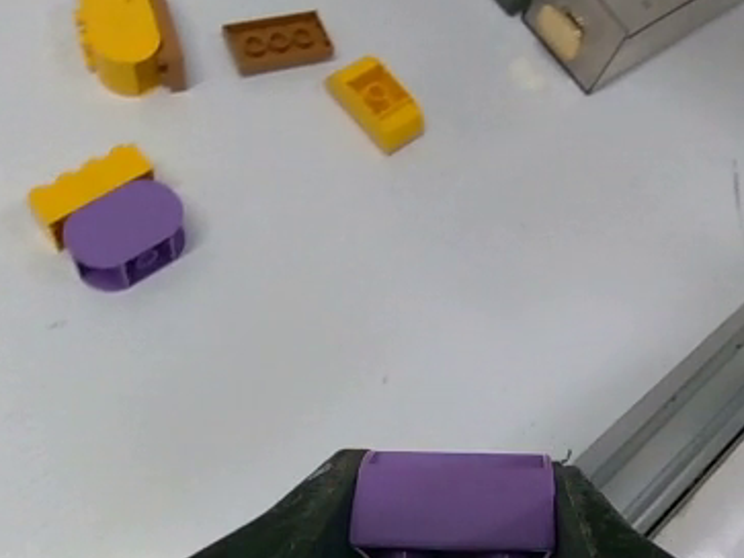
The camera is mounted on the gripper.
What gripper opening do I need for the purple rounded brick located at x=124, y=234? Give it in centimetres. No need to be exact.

Roughly 6 centimetres

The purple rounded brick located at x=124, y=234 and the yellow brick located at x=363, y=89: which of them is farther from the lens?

The yellow brick

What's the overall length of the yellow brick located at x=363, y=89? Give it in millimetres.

Roughly 60 millimetres

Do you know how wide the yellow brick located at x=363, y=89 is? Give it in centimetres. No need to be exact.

Roughly 4 centimetres

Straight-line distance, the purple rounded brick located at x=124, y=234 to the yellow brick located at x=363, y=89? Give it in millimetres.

Roughly 183 millimetres

